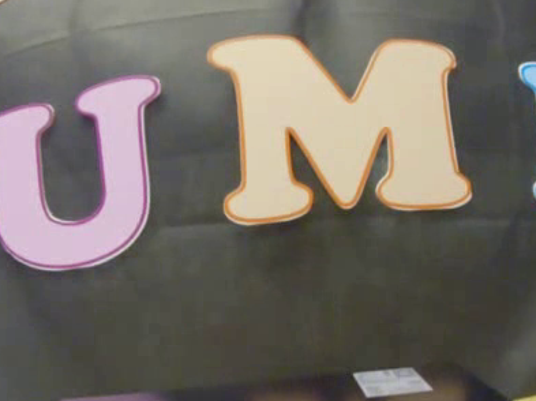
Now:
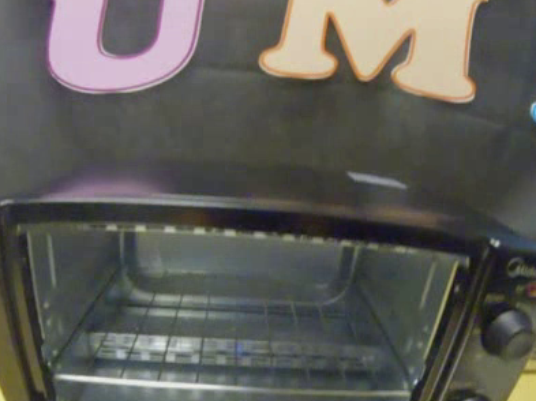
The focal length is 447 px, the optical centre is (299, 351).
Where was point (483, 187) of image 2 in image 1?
[502, 299]
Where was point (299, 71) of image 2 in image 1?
[272, 214]
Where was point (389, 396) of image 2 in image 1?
out of view
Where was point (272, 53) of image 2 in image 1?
[236, 197]
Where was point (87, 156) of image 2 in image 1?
[67, 341]
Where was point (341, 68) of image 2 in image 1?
[318, 200]
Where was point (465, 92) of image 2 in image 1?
[460, 192]
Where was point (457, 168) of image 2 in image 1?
[471, 284]
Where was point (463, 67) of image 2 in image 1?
[451, 162]
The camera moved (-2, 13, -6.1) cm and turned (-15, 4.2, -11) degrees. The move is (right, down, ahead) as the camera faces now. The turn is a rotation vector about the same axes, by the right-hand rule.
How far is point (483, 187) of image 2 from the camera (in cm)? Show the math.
Match in image 1: (502, 299)
Lens distortion: too large to triangulate
Depth by eye: about 72.5 cm
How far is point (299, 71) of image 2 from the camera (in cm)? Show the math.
Match in image 1: (272, 214)
Lens distortion: too large to triangulate
Depth by eye: about 57.0 cm
